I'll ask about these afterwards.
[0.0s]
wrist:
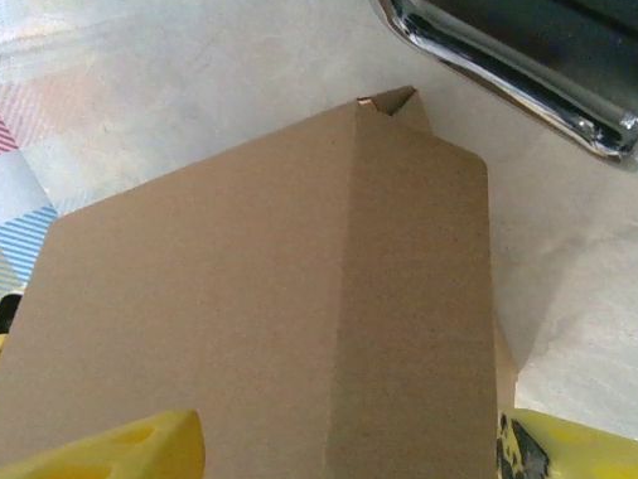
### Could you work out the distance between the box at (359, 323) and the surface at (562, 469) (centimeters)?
6.9

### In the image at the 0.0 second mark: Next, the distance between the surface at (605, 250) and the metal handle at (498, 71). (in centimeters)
7.2

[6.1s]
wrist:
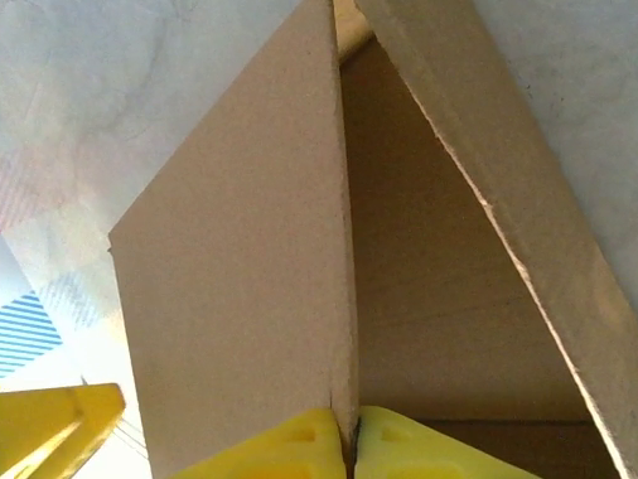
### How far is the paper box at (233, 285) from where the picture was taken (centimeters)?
14.2

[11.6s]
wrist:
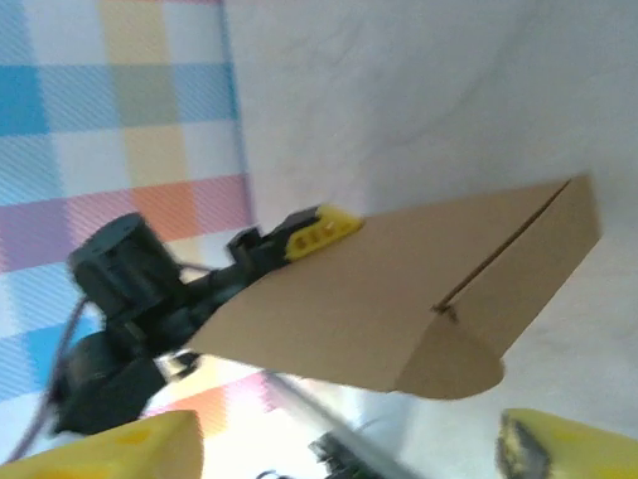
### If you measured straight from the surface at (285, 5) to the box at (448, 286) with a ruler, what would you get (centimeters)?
47.1

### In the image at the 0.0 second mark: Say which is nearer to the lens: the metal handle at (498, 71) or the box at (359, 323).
box

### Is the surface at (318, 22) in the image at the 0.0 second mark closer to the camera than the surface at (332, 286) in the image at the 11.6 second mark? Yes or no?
Yes

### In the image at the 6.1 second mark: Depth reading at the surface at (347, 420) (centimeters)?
8.2

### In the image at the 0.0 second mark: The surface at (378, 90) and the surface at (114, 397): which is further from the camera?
surface at (378, 90)

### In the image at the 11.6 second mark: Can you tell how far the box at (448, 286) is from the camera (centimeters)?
21.7

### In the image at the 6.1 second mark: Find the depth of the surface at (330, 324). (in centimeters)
9.8

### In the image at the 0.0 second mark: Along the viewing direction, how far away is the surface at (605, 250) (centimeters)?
16.7

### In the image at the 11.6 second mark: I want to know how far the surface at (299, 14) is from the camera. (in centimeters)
55.4

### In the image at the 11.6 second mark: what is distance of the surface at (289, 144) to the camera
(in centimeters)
63.2

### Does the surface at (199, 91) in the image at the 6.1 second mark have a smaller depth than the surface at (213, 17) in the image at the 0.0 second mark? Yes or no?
Yes

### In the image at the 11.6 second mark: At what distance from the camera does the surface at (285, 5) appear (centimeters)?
57.5

